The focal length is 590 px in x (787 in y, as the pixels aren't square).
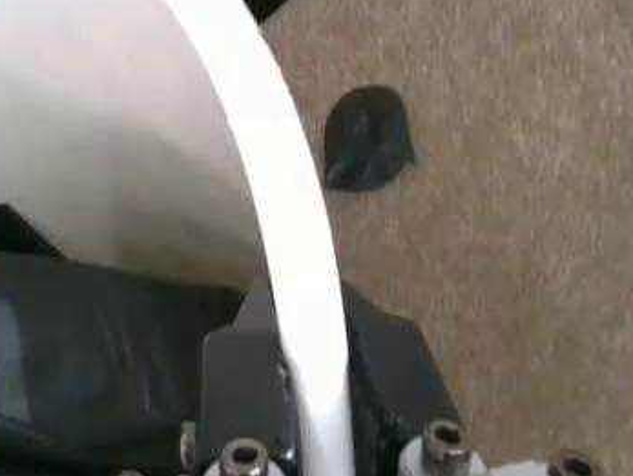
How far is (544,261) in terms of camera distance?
383 millimetres

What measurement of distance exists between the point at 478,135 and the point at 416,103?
45mm

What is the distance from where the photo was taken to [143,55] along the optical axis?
0.515 feet

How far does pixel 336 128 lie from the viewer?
0.434 meters

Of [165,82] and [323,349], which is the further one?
[165,82]

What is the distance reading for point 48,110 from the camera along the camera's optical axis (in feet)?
0.605

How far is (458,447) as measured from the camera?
9.0 cm

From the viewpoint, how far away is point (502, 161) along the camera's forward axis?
40.6 centimetres

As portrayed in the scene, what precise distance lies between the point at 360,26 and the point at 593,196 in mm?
181

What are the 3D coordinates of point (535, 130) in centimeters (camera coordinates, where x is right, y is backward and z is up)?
(13.7, -40.8, 5.0)

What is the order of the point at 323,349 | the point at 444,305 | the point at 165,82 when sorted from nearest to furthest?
the point at 323,349 < the point at 165,82 < the point at 444,305

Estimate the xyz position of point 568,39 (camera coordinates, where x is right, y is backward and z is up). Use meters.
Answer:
(0.161, -0.421, 0.096)

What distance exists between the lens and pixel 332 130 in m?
0.435

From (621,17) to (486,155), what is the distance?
10.6 centimetres

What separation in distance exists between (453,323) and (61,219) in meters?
0.251

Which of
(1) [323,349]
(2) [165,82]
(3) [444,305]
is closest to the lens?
(1) [323,349]

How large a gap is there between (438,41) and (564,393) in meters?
0.197

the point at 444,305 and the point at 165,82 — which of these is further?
the point at 444,305

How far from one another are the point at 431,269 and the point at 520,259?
0.172 feet

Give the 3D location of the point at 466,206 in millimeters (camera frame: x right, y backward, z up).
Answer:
(94, -402, 14)

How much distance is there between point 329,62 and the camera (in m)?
0.454

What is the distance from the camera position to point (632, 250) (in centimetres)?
37.5
